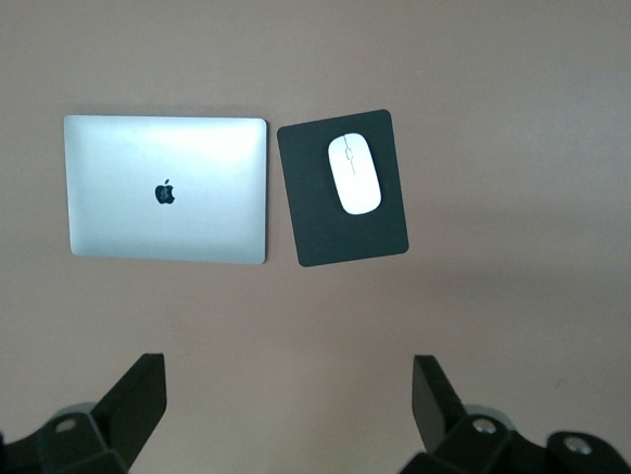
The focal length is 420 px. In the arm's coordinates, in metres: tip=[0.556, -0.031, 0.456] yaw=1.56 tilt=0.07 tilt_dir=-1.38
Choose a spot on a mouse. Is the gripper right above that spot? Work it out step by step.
Mouse: pixel (351, 161)
Where the gripper would land: (329, 228)
Error right in the image ~ 0.033 m
Error up in the image ~ 0.096 m
Image right, in the arm's axes = (cos(yaw), sin(yaw)) = (cos(1.56), sin(1.56)) = (0.011, 1.000)
Image up, in the arm's axes = (-sin(yaw), cos(yaw)) = (-1.000, 0.011)
Move = error right * image right + error up * image up = 0.033 * (0.011, 1.000) + 0.096 * (-1.000, 0.011) = (-0.096, 0.034) m
Goal = tip + move = (0.556, -0.031) + (-0.096, 0.034) = (0.460, 0.003) m
Distance to move = sqrt((-0.096)**2 + 0.034**2) = 0.102 m
Lined up (within 0.02 m)? 0.102 >= 0.02, so no
